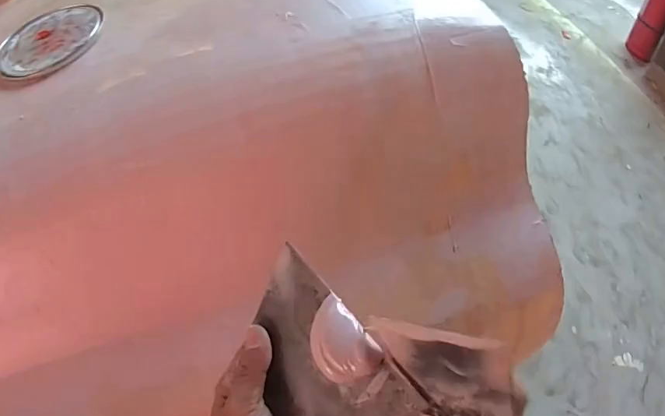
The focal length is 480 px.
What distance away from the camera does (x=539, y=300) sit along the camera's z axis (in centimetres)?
57.4

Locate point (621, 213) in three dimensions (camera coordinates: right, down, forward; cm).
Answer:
(81.0, -1.1, 116.2)

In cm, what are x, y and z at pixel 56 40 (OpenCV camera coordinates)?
(-32.8, -21.7, 49.0)

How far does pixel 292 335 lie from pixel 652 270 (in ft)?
3.74

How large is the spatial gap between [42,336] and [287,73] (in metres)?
0.37

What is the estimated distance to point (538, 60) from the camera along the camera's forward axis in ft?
4.96

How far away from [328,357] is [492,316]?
329 millimetres

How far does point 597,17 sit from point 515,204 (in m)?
1.73

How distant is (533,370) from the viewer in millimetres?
892

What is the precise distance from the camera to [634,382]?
875 mm

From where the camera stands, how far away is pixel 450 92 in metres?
0.51

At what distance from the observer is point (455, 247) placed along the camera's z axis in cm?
53.3

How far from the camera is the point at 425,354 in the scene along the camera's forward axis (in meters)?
0.26

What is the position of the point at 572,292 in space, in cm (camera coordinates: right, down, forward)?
(55.7, 17.7, 99.0)

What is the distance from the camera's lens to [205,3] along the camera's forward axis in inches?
20.83

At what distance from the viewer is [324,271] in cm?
48.7
